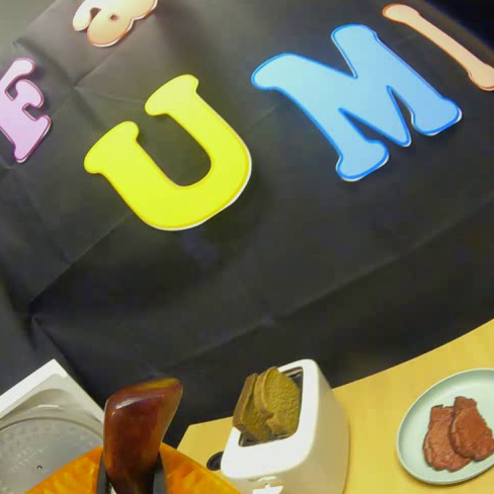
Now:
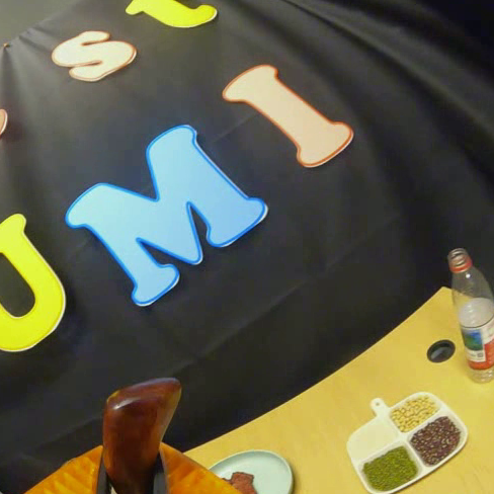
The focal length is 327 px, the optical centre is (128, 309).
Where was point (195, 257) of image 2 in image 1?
[404, 139]
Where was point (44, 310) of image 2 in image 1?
[221, 177]
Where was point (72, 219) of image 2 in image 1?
[259, 81]
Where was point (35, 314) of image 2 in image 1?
[210, 182]
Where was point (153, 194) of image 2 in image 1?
[350, 72]
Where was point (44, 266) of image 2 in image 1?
[224, 127]
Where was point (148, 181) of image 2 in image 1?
[341, 60]
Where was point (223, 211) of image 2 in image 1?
[423, 102]
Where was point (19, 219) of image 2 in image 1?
[189, 79]
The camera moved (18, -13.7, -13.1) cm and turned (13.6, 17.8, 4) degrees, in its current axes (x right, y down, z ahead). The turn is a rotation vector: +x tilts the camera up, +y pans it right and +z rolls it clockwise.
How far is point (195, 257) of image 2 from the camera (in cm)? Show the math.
Match in image 1: (404, 139)
Lens distortion: too large to triangulate
Depth by eye ≈ 66.1 cm
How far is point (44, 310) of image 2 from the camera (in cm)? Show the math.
Match in image 1: (221, 177)
Lens distortion: too large to triangulate
Depth by eye ≈ 76.3 cm
